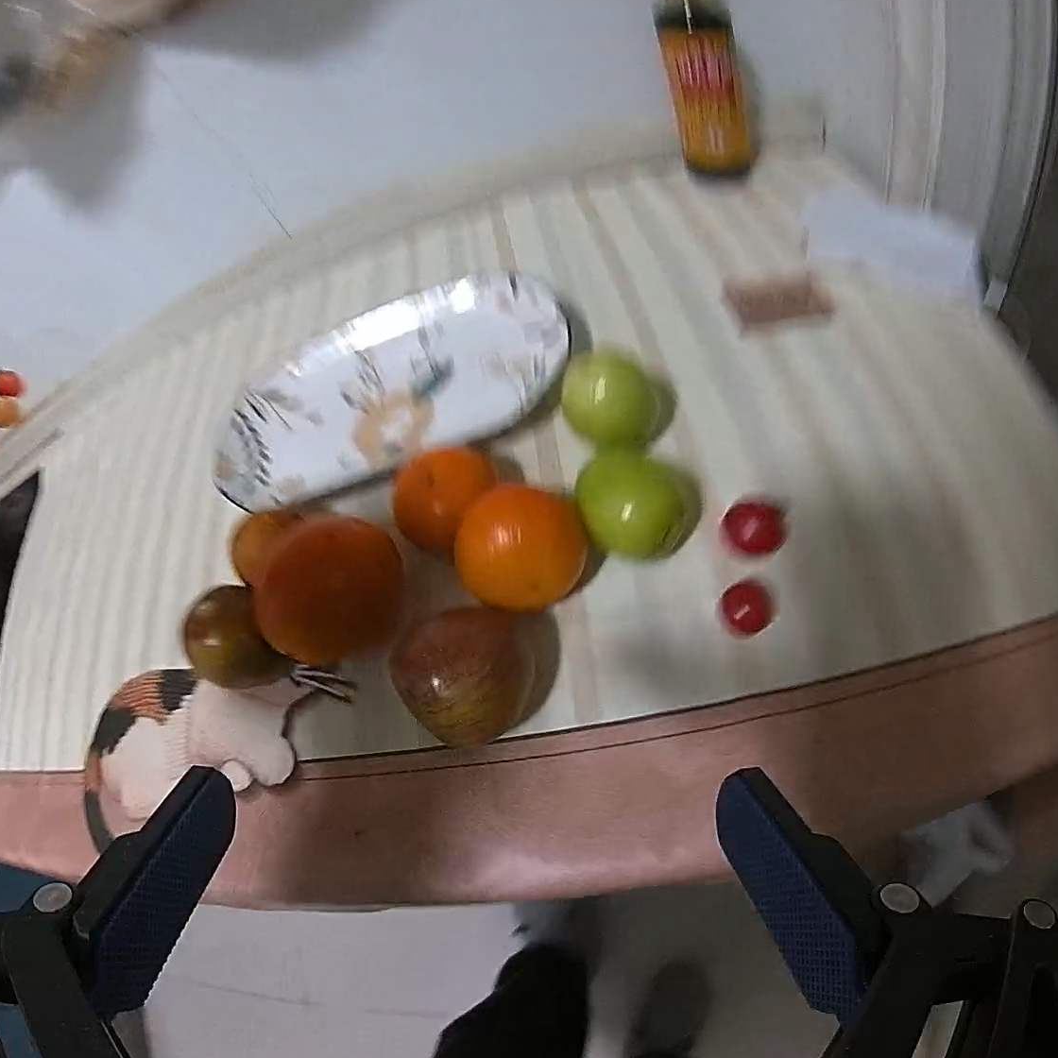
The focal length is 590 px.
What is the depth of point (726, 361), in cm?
32.5
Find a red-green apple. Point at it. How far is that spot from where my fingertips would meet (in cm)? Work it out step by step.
Where the fingertips would meet: pixel (479, 766), depth ≈ 12.9 cm
Red-green apple: pixel (465, 674), depth ≈ 25.3 cm
Ahead = object depth - fingertip depth = 25.3 - 12.9 = 12.4 cm
Right of the fingertips ≈ -0.5 cm
Down from the fingertips ≈ -0.6 cm
Total distance = √(ahead² + right² + down²) = √(12.4² + (-0.5)² + (-0.6)²) = 12.4 cm
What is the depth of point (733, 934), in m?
0.82
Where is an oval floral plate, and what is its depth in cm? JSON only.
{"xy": [399, 389], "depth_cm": 39.5}
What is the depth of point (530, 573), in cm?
27.2
